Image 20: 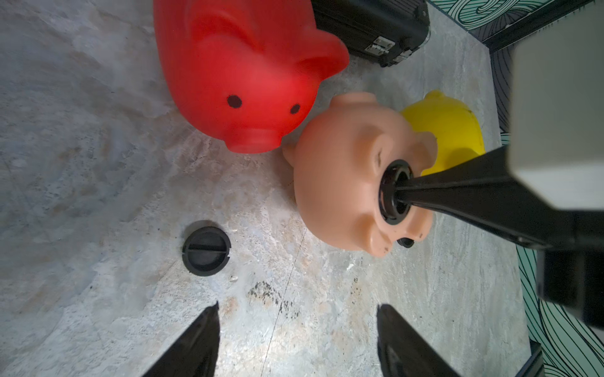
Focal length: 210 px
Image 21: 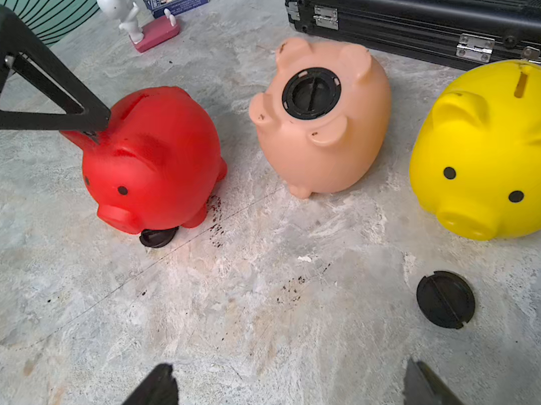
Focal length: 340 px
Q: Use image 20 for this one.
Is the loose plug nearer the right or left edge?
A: Left.
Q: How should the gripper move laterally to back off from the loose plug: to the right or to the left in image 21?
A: Left.
